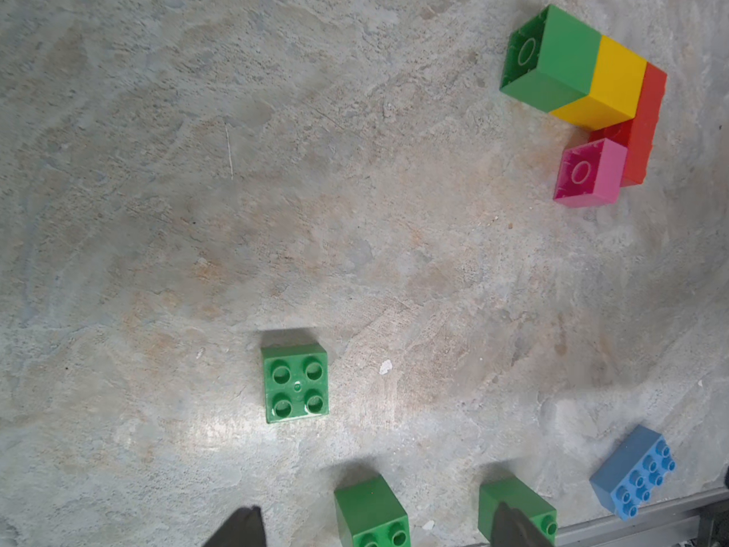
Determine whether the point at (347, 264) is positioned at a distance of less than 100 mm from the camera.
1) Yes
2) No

2)

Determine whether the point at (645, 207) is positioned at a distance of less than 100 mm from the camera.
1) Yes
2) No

2)

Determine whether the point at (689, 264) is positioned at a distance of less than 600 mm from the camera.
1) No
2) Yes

2)

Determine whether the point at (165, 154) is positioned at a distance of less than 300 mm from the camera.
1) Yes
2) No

1)

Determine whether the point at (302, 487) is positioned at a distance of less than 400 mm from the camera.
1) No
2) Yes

2)

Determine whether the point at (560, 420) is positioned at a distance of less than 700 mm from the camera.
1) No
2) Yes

2)

